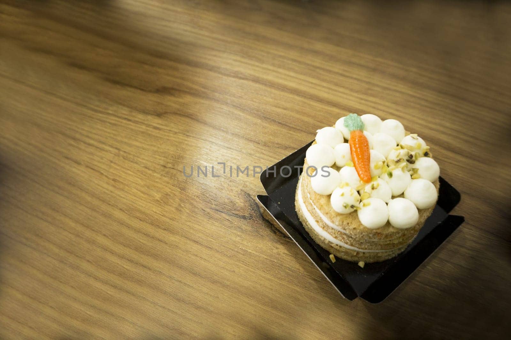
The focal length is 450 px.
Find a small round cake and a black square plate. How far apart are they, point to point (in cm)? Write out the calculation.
Small round cake: at (366, 188), depth ~ 27.6 cm
Black square plate: at (343, 269), depth ~ 30.4 cm
Difference across the image ~ 5.7 cm
Depth difference = 30.4 - 27.6 = 2.8 cm
Distance = sqrt(difference across the image**2 + depth difference**2) = sqrt(5.7**2 + 2.8**2) = 6.4 cm
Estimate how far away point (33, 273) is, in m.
0.325
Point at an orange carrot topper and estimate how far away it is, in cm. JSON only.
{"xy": [359, 146], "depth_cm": 28.3}
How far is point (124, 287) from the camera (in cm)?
31.5
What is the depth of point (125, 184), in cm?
36.5
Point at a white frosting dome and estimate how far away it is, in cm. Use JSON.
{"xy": [402, 213], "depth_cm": 27.1}
